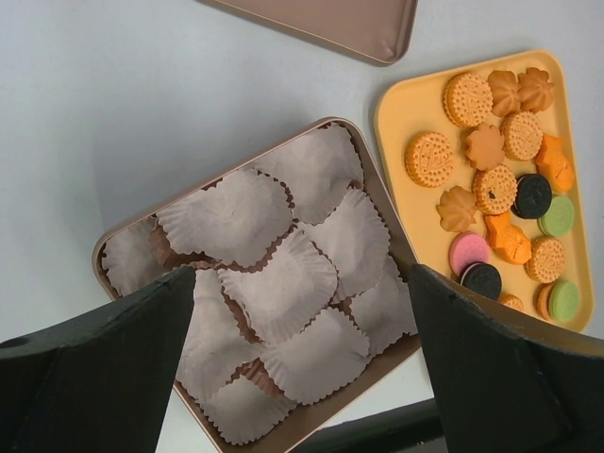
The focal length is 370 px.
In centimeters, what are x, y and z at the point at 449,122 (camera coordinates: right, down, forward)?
(13.1, -9.7, 33.3)

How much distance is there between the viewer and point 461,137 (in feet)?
1.11

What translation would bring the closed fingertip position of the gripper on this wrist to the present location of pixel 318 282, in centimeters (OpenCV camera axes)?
(1.2, 2.4, 14.0)

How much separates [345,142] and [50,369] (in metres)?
0.23

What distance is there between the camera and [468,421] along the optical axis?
96 millimetres

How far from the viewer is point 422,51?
320mm

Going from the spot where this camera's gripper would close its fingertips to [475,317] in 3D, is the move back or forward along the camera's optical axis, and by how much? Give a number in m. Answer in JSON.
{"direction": "back", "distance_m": 0.057}

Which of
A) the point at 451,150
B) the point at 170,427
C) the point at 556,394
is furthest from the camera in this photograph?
the point at 451,150

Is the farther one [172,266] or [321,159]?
[321,159]

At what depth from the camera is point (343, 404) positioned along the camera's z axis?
264 mm

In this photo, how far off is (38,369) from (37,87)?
23.2cm

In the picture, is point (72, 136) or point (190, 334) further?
point (190, 334)

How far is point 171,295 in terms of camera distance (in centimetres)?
12.2

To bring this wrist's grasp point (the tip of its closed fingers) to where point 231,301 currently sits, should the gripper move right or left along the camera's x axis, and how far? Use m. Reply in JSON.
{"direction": "left", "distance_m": 0.049}

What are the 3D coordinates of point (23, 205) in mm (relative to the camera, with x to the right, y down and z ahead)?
(-177, -15, 229)

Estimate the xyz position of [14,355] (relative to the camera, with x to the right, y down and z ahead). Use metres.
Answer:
(-0.048, 0.021, 0.061)

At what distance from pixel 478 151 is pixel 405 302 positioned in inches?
6.06

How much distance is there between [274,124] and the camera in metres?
0.28

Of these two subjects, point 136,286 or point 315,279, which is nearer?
point 136,286

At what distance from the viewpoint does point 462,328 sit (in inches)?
3.91

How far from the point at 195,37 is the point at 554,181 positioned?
0.36m

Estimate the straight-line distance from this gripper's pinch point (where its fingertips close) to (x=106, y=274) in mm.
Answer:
134

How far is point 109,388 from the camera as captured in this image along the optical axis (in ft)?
0.28

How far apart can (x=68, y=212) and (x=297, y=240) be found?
0.505 feet

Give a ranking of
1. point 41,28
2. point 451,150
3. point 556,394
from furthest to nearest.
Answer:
point 451,150 → point 41,28 → point 556,394

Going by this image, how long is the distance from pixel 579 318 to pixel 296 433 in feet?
1.16

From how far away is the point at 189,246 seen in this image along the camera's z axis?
0.25 m
